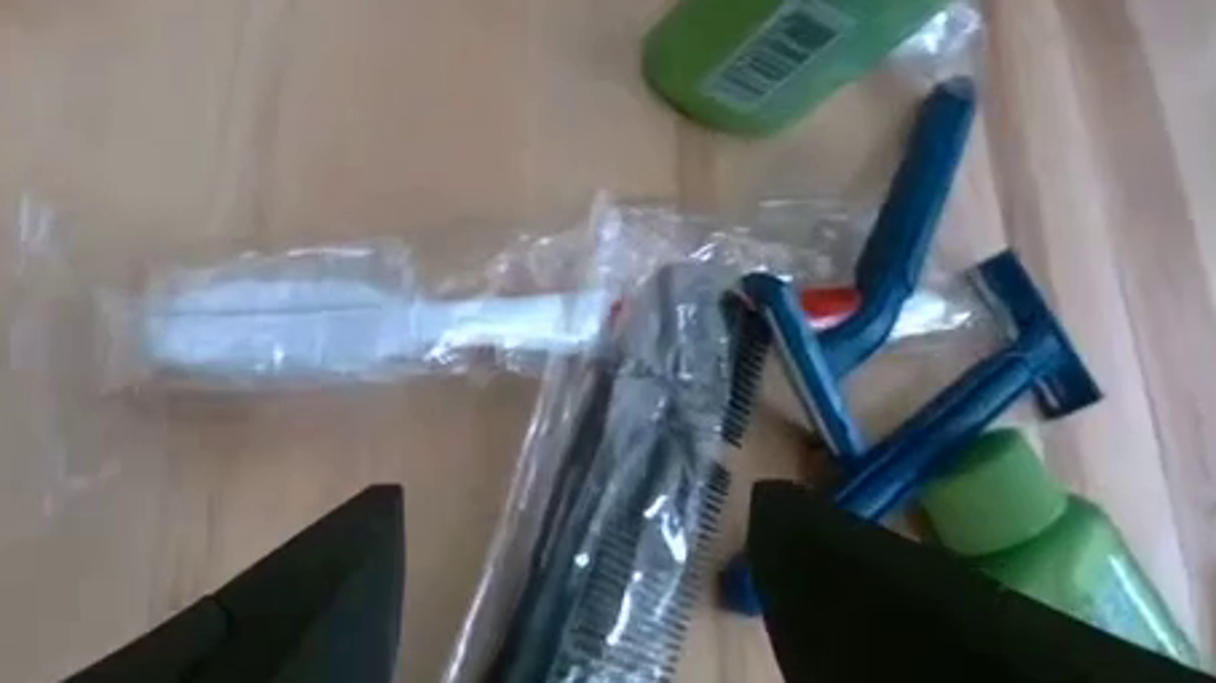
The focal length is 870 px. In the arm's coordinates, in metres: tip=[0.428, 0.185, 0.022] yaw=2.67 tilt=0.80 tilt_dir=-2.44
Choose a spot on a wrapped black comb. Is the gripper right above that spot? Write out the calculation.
Wrapped black comb: at (614, 550)
Where the gripper would land: (516, 541)
Offset right in the image: about 0.012 m
Offset up in the image: about -0.002 m
Image right, in the arm's axes = (cos(yaw), sin(yaw)) = (cos(2.67), sin(2.67)) = (-0.891, 0.454)
Image up, in the arm's axes = (-sin(yaw), cos(yaw)) = (-0.454, -0.891)
Move = offset right * image right + offset up * image up = 0.012 * (-0.891, 0.454) + (-0.002) * (-0.454, -0.891) = (-0.010, 0.007) m
New position = tip + move = (0.428, 0.185) + (-0.010, 0.007) = (0.418, 0.192) m
Length of the move = sqrt((-0.010)^2 + 0.007^2) = 0.012 m
Lined up (within 0.02 m)? 0.012 < 0.02, so yes
